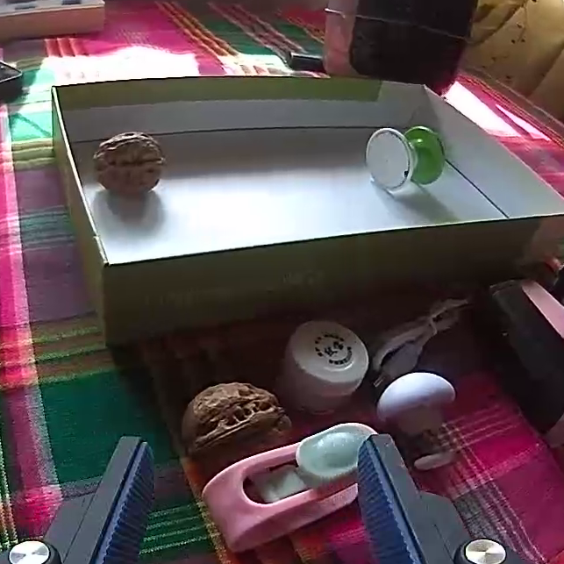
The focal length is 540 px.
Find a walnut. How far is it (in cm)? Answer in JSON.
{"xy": [127, 162], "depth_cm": 22.6}
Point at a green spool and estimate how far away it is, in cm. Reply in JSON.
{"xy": [402, 159], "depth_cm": 26.8}
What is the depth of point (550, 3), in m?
0.669
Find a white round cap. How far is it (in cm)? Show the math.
Pixel: (324, 356)
Opposite edges: (310, 411), (337, 322)
Size in pixels = √((337 - 310)² + (411 - 322)²) = 93 px
Actual size ≈ 3.1 cm
Distance = focal length × actual size / size in pixels = 540 × 3.1 / 93 = 18.0 cm
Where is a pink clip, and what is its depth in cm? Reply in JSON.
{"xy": [279, 484], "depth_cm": 13.7}
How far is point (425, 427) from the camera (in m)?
0.165
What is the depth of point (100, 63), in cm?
35.9
